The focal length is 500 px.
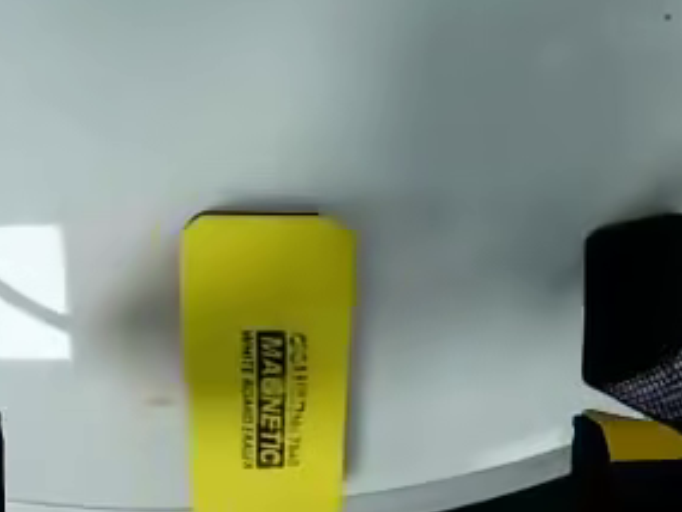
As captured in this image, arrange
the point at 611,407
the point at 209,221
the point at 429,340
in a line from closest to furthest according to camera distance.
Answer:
the point at 209,221 < the point at 429,340 < the point at 611,407

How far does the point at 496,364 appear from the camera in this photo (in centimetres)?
19.3

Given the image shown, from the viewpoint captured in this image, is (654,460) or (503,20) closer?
(654,460)

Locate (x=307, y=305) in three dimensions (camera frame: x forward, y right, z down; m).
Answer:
(0.144, -0.009, 0.014)

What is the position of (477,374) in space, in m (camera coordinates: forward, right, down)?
(0.191, 0.054, 0.047)

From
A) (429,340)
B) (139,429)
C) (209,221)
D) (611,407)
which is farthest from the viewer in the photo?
(611,407)

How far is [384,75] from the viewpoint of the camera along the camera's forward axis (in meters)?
0.166

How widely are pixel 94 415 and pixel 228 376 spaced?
0.061 metres

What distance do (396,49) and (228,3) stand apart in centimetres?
6.0

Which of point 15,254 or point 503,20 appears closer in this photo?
point 15,254

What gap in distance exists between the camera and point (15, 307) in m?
0.146

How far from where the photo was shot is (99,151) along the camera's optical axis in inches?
5.76

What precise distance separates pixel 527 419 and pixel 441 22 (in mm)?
166

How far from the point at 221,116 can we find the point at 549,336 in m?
0.155

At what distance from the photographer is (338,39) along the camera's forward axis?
160mm

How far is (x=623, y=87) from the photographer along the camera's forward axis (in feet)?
0.633

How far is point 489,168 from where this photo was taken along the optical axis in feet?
0.591

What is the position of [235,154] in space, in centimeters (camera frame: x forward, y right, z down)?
(15.7, -3.4, -3.3)

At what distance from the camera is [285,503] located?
15.0 cm

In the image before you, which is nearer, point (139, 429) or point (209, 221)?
point (209, 221)

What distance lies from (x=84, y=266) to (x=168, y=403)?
5.5 centimetres

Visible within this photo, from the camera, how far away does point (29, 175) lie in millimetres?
141

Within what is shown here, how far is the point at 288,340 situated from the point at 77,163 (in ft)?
0.288
